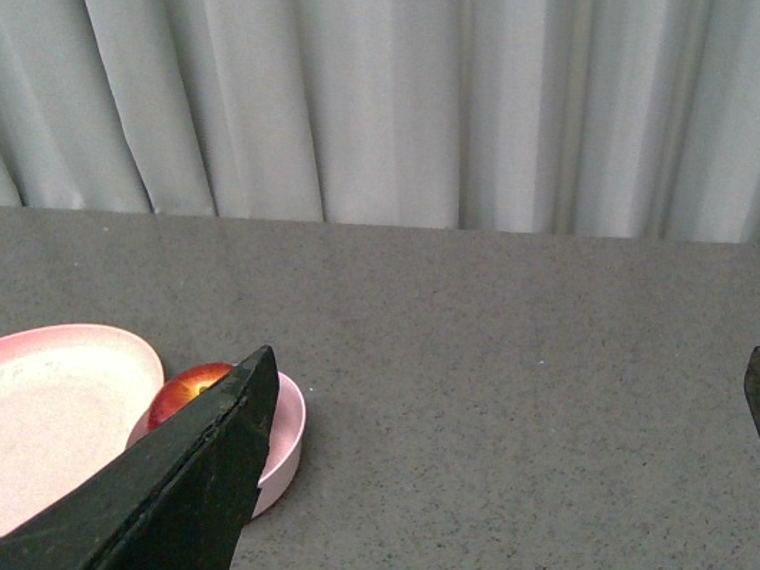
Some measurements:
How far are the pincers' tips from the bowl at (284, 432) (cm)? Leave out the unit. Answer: 37.1
